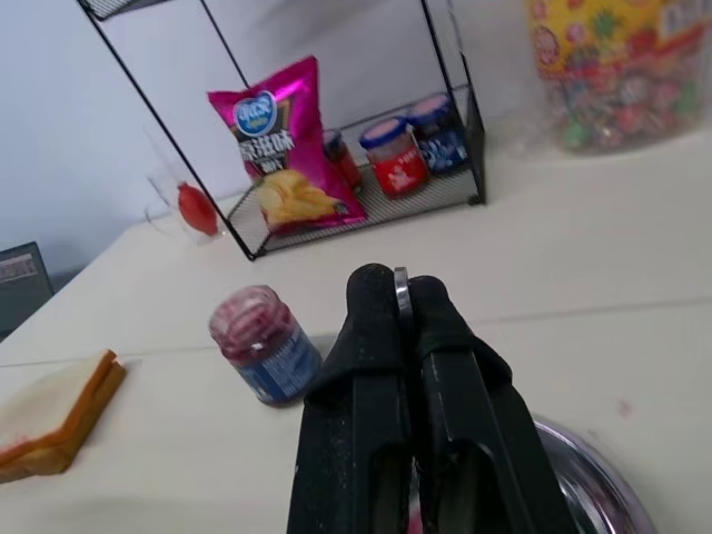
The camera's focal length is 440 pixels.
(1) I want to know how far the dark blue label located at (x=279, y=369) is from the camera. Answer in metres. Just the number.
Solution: 0.303
